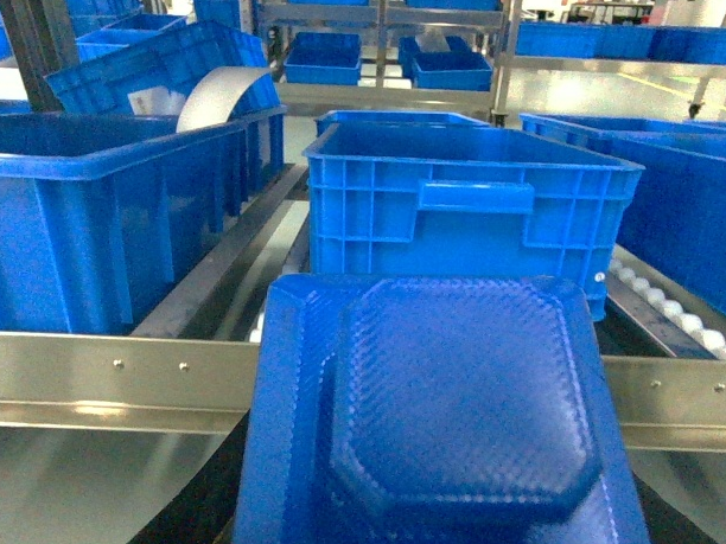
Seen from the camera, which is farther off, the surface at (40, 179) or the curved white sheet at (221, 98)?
That's the curved white sheet at (221, 98).
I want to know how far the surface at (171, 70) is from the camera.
0.809 m, roughly.
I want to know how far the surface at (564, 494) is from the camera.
Close to 0.067 m.
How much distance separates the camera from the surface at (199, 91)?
Its depth is about 0.767 m.
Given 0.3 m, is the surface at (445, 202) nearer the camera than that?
no
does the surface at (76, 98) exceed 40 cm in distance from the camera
yes
